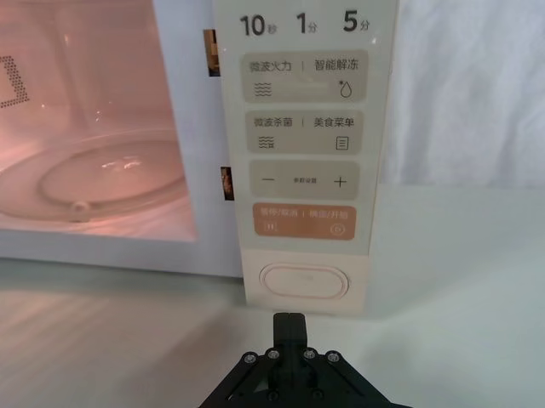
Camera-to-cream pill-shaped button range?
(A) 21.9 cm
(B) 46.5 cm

(A) 21.9 cm

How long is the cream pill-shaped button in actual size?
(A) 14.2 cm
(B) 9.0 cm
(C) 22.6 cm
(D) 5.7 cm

(D) 5.7 cm

